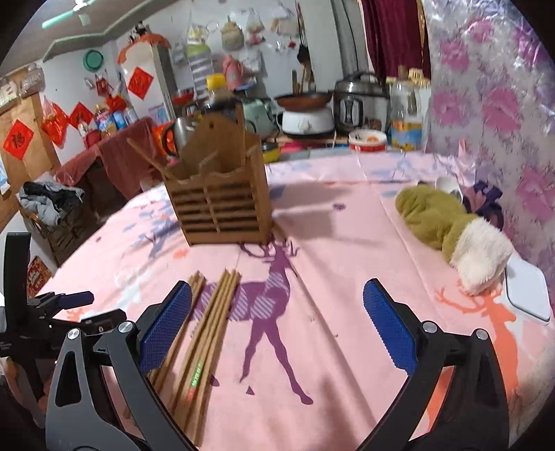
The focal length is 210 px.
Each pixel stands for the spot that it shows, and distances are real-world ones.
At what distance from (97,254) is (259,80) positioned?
2315mm

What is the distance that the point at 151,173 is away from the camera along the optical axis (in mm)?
1857

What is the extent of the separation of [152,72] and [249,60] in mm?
1113

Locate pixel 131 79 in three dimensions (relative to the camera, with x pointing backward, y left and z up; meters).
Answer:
(-1.646, 1.729, 1.681)

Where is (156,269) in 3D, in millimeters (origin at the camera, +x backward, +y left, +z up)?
(-297, 194, -76)

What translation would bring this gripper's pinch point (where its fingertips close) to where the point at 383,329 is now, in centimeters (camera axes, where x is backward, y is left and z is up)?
(4.8, -4.8, -1.3)

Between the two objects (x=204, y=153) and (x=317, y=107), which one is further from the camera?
(x=317, y=107)

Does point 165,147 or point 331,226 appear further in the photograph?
point 165,147

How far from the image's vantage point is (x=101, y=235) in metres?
0.45

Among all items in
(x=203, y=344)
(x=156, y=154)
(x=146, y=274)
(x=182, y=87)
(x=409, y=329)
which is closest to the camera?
(x=409, y=329)

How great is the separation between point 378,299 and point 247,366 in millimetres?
143

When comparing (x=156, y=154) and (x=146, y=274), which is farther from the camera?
(x=156, y=154)

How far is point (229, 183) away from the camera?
0.907ft

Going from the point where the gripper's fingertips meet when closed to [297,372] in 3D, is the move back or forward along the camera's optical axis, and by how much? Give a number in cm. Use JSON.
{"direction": "forward", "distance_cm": 2.4}

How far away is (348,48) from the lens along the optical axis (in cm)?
150.5

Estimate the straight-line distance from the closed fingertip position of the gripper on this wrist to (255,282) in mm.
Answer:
133

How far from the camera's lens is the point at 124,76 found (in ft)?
5.26

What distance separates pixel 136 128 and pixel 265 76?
1457 mm

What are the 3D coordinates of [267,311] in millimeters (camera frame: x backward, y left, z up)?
(-213, 11, -96)

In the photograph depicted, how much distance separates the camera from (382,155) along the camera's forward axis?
0.51 meters

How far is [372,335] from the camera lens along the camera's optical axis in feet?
0.55

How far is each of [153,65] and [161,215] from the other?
2303mm

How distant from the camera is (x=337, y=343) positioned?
0.554ft

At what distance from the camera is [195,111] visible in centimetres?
196.7

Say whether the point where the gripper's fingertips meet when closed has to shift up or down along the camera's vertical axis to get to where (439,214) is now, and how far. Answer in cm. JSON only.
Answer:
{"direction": "up", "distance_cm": 4.6}

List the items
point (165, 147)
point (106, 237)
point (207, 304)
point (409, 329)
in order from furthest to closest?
point (165, 147) > point (106, 237) > point (207, 304) > point (409, 329)

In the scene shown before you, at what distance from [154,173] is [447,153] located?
231.9 cm
